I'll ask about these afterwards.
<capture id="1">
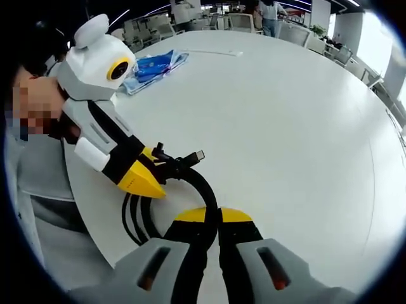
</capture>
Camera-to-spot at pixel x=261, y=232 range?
11.1 centimeters
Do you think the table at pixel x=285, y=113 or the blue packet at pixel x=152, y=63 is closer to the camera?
the table
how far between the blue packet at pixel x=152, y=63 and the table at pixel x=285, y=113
37.4 centimeters
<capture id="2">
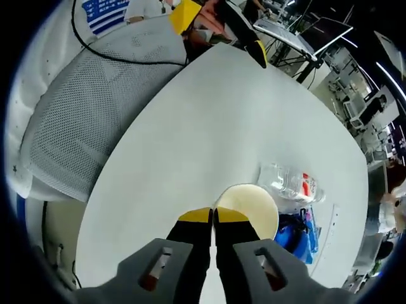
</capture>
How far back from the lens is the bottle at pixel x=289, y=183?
19.1 centimeters
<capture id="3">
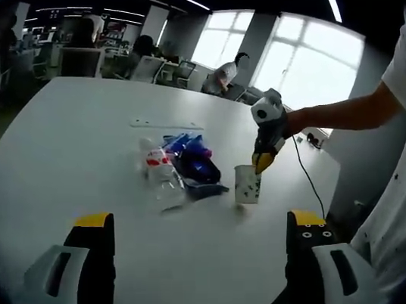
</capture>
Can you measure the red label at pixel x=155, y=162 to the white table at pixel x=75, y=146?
21.9 centimeters
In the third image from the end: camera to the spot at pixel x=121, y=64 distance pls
8.8 centimeters
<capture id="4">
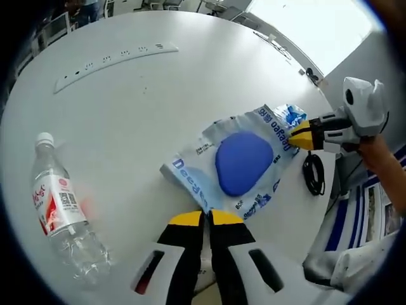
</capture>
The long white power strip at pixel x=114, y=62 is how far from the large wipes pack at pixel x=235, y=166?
28.9 centimeters
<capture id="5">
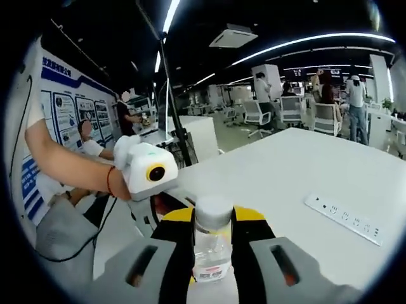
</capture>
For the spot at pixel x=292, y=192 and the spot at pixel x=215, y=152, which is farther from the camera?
the spot at pixel x=215, y=152
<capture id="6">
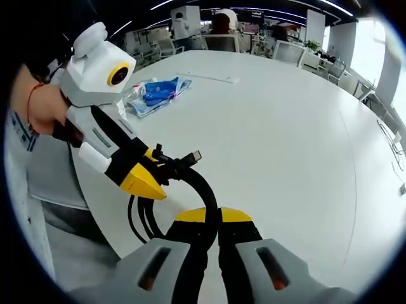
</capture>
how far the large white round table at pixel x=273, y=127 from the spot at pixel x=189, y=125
19.4 centimeters
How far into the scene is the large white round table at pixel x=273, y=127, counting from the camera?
28.4 centimeters
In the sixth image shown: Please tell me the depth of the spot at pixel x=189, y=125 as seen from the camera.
30.3 centimeters
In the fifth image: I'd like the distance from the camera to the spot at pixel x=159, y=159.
14.4 centimeters
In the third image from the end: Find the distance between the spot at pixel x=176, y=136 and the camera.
16.4 centimeters
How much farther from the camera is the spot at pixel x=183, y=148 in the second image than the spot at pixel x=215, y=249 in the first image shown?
12.0 centimeters
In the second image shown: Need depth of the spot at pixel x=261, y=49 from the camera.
17.4 centimeters
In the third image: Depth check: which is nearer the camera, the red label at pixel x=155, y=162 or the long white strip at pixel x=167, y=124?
the red label
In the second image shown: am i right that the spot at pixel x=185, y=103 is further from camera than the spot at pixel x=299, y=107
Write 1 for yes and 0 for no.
0
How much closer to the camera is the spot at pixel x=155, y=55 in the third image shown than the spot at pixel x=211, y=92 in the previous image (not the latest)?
208.3 centimeters
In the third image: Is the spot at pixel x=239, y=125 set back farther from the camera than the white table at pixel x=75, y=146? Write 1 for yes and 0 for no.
1
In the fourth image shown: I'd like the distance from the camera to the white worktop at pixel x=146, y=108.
16.3 centimeters
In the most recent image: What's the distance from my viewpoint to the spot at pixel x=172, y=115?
33.4 centimeters
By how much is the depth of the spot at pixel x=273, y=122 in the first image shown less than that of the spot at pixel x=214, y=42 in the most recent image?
104.8 centimeters
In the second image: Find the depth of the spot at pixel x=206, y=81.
30.5 centimeters
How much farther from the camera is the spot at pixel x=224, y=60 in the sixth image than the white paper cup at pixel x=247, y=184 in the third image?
35.1 centimeters
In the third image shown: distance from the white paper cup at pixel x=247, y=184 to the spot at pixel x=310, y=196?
38.2 centimeters
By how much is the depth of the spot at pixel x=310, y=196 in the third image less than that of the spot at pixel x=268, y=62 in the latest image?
16.2 centimeters
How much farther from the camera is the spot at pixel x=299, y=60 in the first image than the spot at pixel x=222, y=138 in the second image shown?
9.5 centimeters
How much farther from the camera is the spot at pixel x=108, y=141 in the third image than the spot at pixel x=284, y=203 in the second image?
15.4 centimeters
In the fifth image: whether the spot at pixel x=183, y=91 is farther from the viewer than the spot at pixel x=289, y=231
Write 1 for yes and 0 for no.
1
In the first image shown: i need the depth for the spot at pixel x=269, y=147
16.5 centimeters
